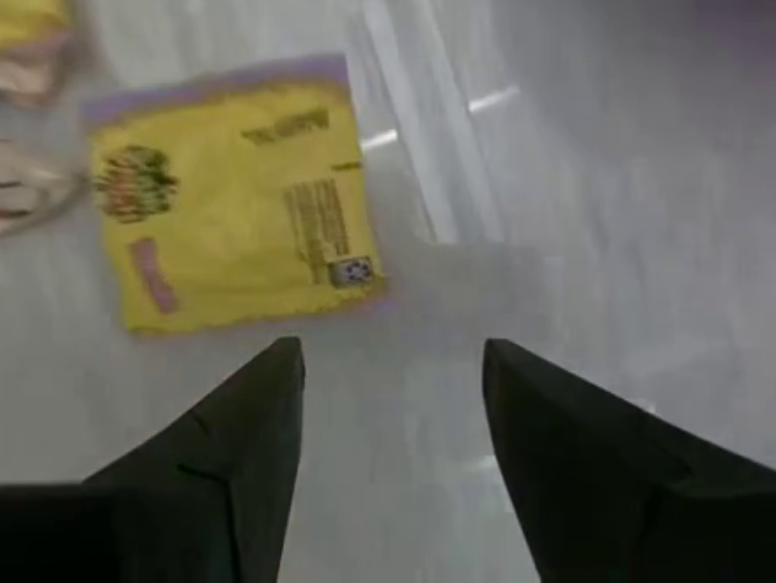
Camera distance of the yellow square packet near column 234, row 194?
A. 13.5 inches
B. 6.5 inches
B
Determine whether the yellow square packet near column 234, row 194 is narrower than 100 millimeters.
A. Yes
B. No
A
